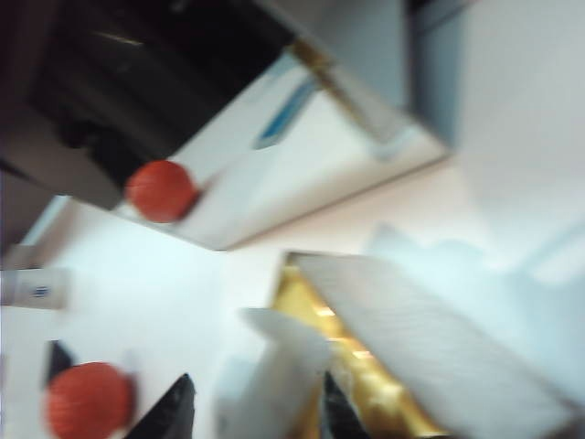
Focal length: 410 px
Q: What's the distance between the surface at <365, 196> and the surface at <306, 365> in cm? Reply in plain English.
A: Straight-line distance, the surface at <365, 196> to the surface at <306, 365>: 10.8 cm.
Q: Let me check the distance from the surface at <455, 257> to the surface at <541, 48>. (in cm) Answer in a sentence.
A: The straight-line distance between the surface at <455, 257> and the surface at <541, 48> is 8.5 cm.
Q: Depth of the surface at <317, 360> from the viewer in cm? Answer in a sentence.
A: The distance from the camera to the surface at <317, 360> is 12.8 cm.
